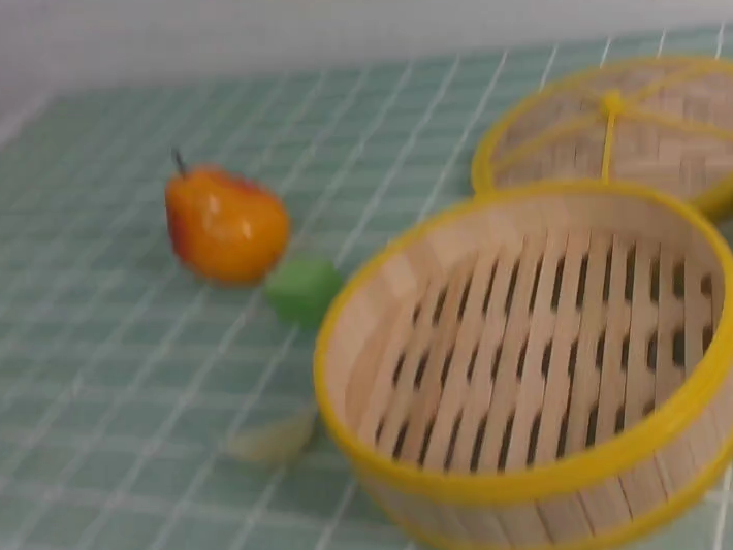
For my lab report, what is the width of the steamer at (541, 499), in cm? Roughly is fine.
Roughly 21 centimeters.
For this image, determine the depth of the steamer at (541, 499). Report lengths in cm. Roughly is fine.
The steamer at (541, 499) sits about 40 centimeters away.
